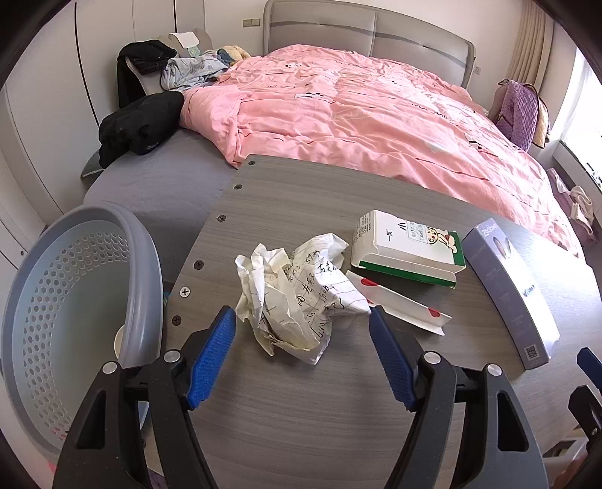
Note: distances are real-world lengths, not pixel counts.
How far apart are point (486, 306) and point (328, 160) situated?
36.8 cm

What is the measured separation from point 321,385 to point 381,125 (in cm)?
56.6

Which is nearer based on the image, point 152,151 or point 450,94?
point 152,151

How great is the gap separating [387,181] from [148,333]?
0.256 meters

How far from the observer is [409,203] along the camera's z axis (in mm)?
216

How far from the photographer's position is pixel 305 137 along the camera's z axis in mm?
470

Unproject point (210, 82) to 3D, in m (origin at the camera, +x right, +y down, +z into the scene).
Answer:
(-0.521, -0.988, 0.962)

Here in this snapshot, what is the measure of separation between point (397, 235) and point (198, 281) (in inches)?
5.84

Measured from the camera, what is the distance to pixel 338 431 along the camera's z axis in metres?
0.107

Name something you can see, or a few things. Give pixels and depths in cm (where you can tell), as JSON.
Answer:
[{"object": "white-and-green carton", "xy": [406, 250], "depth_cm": 15.0}, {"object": "grey wooden table", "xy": [301, 414], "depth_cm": 11.3}, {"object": "pink quilt", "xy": [358, 113], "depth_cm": 51.0}, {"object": "crumpled white paper", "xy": [301, 290], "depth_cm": 11.6}, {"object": "grey perforated basket", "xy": [75, 293]}, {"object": "long lilac box", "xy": [512, 290]}]

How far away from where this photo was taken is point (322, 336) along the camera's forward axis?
112mm

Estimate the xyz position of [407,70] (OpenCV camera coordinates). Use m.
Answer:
(0.814, -1.447, 1.217)

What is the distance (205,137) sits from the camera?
1.577 ft

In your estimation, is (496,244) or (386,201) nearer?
(496,244)

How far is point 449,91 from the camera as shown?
3.576ft

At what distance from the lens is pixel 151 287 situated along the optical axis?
0.126 meters

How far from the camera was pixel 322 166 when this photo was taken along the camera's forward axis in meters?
0.238
